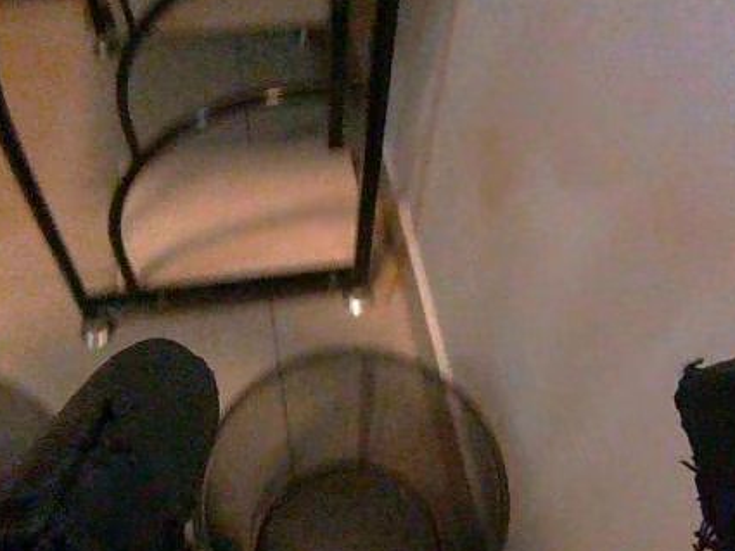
The surface at (511, 35) lies at roughly 20.2in from the camera.
From where the picture was taken, the surface at (128, 520) is about 2.8in away.
The distance between the lens and the surface at (410, 259) is 35.0in.
Between the surface at (118, 358) and the surface at (486, 95), the more distant from the lens is the surface at (486, 95).
The estimated distance from the surface at (511, 35) to the surface at (486, 95) is 3.2in.
From the lens, the surface at (438, 69) is about 28.6in away.
The straight-line distance between the surface at (118, 358) and the surface at (716, 201) is 11.0in.
